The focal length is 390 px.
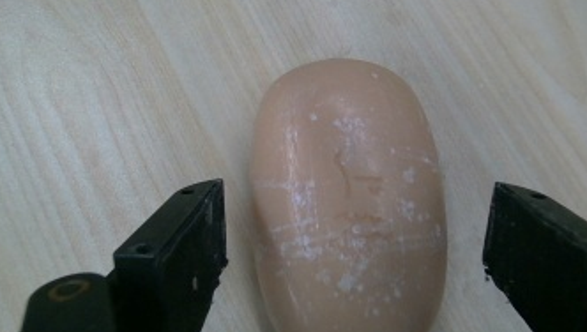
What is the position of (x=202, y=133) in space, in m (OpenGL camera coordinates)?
(-0.031, 0.011, -0.134)

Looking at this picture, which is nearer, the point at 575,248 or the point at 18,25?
the point at 575,248

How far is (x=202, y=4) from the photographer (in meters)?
0.14

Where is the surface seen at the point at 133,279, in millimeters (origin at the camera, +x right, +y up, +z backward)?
(-27, -19, -65)

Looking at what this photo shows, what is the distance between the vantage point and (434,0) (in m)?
0.14

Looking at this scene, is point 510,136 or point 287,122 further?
point 510,136

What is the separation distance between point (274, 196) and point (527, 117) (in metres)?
0.10

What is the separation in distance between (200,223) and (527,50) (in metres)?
0.14

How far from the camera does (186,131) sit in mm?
134

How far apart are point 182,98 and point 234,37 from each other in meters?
0.03

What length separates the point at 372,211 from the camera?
10.5cm

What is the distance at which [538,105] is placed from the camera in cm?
13.9

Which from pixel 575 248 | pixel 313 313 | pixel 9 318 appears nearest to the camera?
pixel 575 248

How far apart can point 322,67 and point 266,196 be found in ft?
0.14

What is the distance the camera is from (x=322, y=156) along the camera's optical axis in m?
0.11

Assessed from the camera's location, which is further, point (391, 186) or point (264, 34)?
point (264, 34)

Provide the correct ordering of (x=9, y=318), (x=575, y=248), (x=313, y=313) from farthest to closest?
(x=9, y=318) → (x=313, y=313) → (x=575, y=248)

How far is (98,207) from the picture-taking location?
0.13 metres

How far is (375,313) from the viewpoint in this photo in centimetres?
10.2

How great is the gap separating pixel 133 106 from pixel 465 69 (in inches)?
4.71

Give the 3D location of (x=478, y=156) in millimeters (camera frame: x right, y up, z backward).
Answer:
(68, 4, -136)

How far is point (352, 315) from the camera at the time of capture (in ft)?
0.34

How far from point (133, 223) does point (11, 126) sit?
0.05 meters
